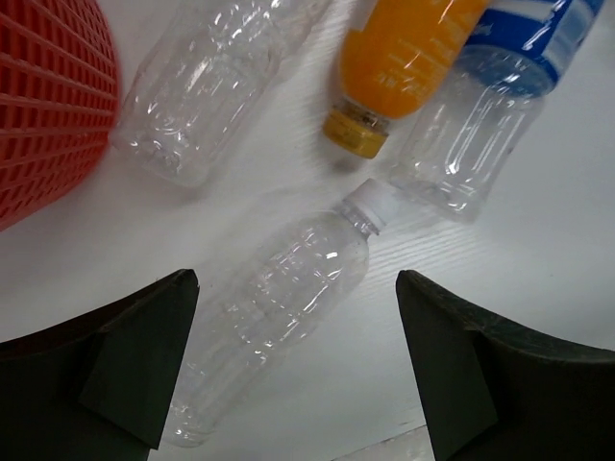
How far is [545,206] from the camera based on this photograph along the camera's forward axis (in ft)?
0.970

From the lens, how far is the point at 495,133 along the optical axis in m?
0.258

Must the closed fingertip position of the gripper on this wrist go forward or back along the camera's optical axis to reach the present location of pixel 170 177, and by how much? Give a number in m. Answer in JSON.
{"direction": "forward", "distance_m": 0.078}

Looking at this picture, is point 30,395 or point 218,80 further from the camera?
point 218,80

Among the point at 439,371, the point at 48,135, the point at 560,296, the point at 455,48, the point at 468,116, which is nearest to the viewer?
the point at 439,371

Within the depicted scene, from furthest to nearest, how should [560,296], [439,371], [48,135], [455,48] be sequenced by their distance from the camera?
[560,296] > [455,48] > [48,135] > [439,371]

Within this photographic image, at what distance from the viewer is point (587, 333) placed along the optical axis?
32.6 cm

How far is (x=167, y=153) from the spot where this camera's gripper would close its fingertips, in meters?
0.124

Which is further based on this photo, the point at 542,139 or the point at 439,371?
the point at 542,139

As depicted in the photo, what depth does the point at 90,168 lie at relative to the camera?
0.242 meters

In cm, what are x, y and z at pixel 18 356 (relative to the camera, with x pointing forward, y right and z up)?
(6.5, -5.1, -2.1)

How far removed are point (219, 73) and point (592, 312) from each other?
0.354 m

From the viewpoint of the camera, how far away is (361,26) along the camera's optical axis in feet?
0.669

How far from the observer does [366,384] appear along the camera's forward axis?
0.312 metres

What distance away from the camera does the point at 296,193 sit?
0.271 metres

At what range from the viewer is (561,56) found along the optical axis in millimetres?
213

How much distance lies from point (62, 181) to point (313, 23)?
7.14 inches

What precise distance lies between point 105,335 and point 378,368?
0.861 feet

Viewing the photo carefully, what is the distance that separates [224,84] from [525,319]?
0.298 m

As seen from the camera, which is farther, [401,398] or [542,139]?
[401,398]

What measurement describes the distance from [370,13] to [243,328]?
0.743 feet

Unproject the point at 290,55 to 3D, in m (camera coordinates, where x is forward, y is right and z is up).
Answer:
(0.248, -0.013, 0.120)

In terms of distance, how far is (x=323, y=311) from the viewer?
0.963 feet

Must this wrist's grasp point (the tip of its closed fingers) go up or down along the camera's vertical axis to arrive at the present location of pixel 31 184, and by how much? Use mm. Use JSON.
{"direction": "up", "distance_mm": 39}

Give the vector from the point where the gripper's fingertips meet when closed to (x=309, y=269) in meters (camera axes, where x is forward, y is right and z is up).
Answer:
(0.135, 0.006, -0.009)

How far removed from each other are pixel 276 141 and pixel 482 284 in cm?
20.0

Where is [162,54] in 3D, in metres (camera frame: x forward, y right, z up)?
(0.205, -0.081, 0.100)
